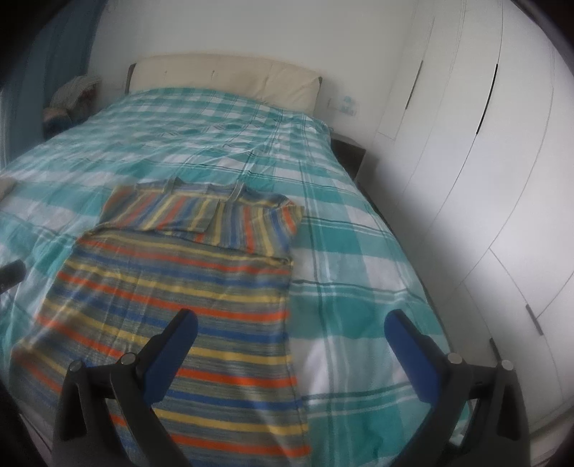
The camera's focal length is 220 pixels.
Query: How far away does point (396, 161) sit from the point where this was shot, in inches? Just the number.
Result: 56.4
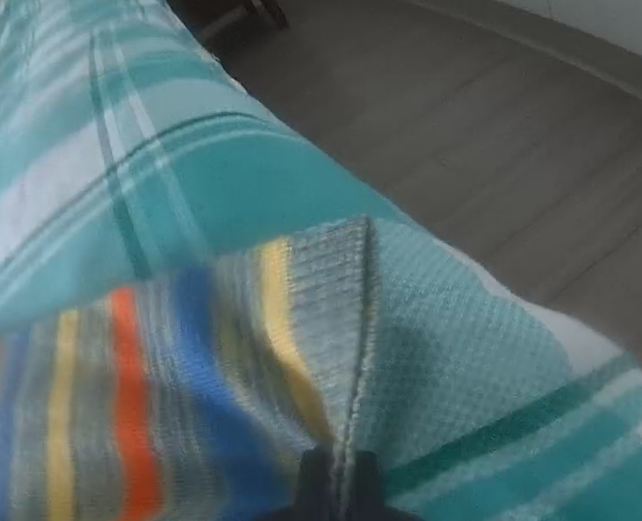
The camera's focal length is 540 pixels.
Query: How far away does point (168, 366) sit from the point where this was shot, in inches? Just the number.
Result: 5.5
